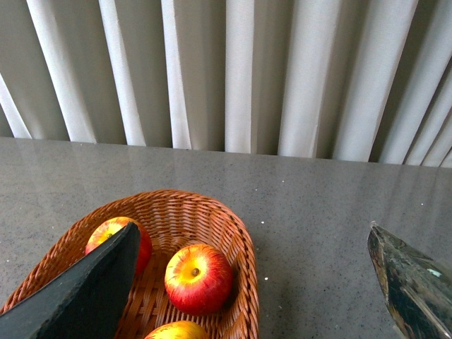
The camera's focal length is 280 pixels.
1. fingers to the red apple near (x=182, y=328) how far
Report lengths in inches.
6.6 in, roughly.
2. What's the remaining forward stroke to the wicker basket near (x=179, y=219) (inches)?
It's 9.7 in.
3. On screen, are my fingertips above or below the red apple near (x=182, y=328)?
In the photo, the fingertips are above the red apple near (x=182, y=328).
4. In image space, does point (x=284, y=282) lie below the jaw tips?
Yes.
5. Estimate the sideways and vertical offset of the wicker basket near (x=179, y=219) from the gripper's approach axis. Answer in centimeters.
Go 7.6 cm to the left and 19.5 cm down.
